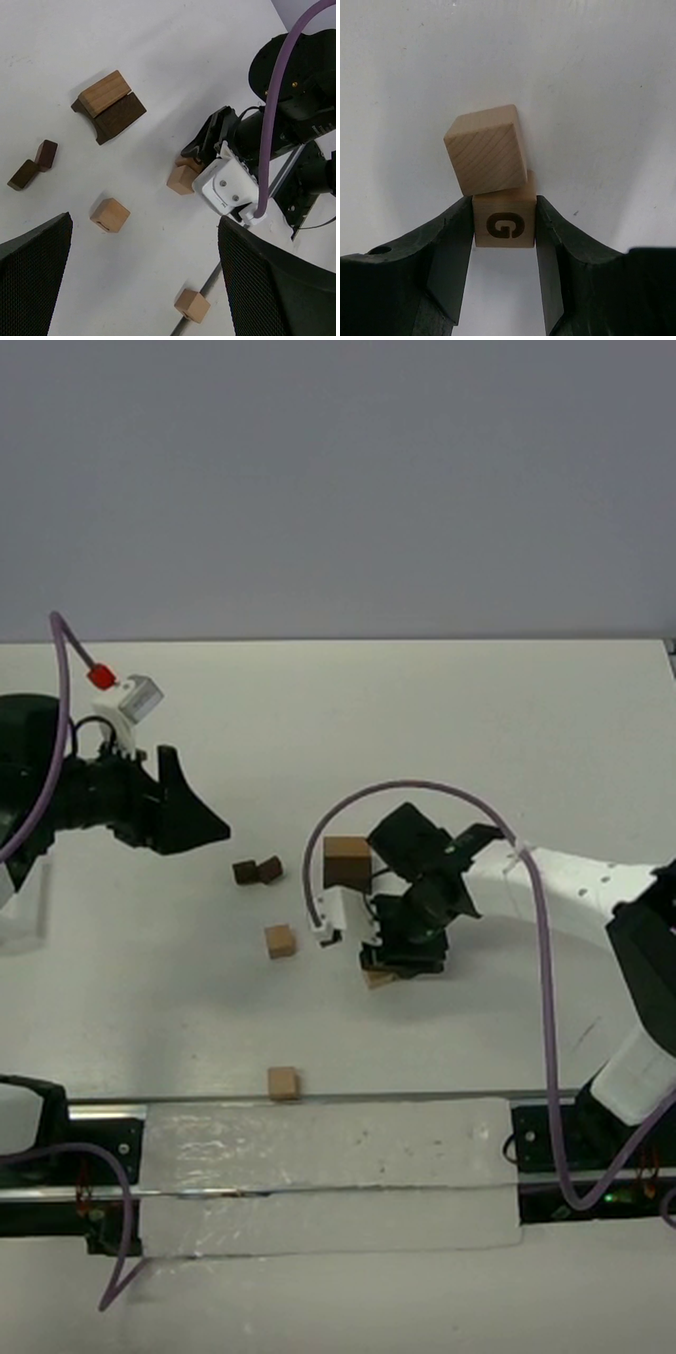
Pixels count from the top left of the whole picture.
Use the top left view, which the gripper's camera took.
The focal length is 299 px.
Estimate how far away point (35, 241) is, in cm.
10.8
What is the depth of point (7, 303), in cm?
8.8
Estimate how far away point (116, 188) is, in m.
0.384
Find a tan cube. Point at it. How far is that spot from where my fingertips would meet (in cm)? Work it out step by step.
Where the fingertips would meet: at (142, 219), depth ~ 14.9 cm
Tan cube: at (111, 215), depth ~ 34.4 cm
Forward = object depth - fingertip depth = 34.4 - 14.9 = 19.5 cm
Right of the fingertips ~ -4.4 cm
Down from the fingertips ~ 1.8 cm
Total distance = sqrt(forward**2 + right**2 + down**2) = sqrt(19.5**2 + (-4.4)**2 + 1.8**2) = 20.1 cm
